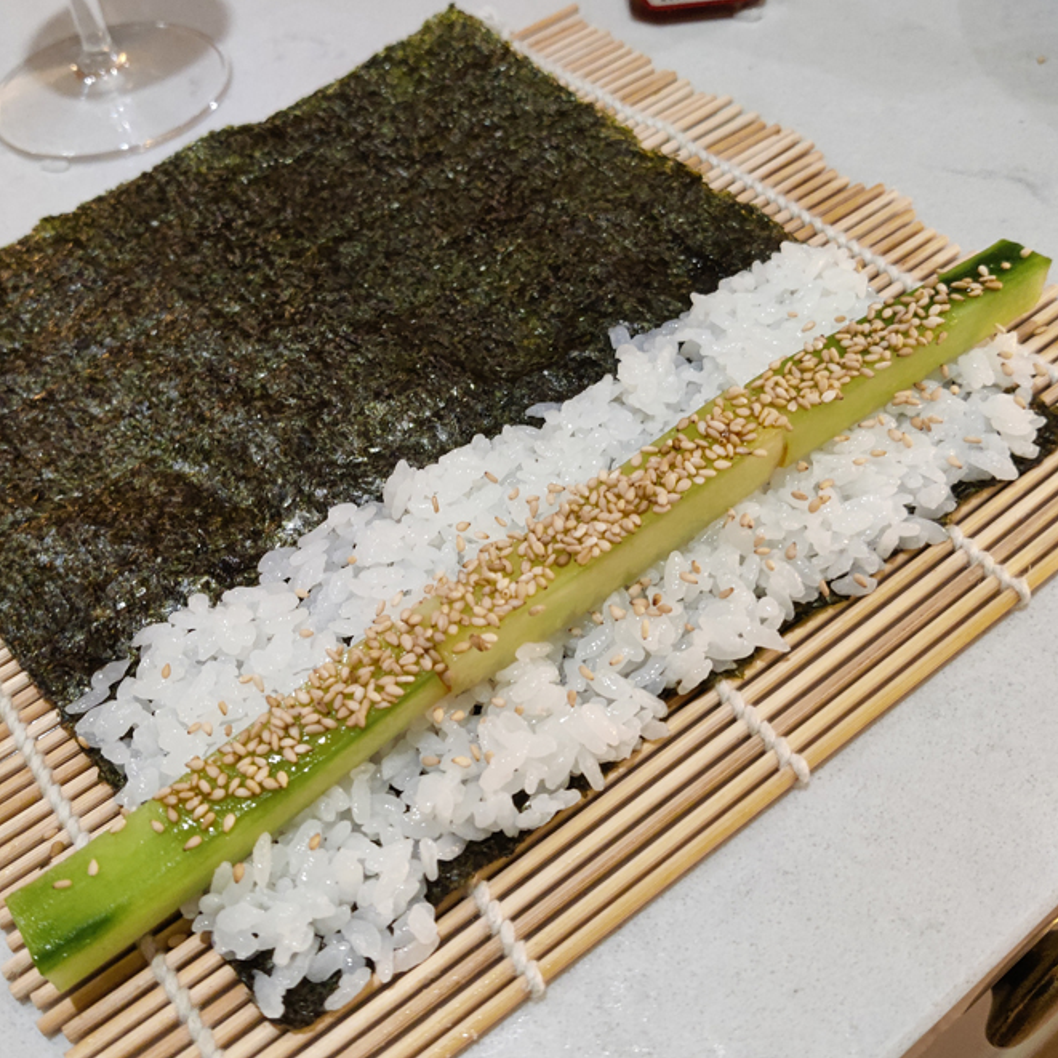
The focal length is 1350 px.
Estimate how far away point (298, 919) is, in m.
0.215
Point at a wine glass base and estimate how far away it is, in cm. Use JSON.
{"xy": [112, 95], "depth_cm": 37.0}
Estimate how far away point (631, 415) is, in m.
0.272
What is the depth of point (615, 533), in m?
0.239
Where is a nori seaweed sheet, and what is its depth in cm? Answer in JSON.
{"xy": [271, 335], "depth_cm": 30.0}
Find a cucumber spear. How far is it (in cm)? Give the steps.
Location: (504, 609)
Opposite edges: (23, 935), (1020, 248)
Apparent size = sqrt((1020 - 23)^2 + (935 - 248)^2) = 1211 px
Real size ≈ 21.0 cm
Depth = focal length * real size / apparent size = 1350 * 21.0 / 1211 = 23.4 cm
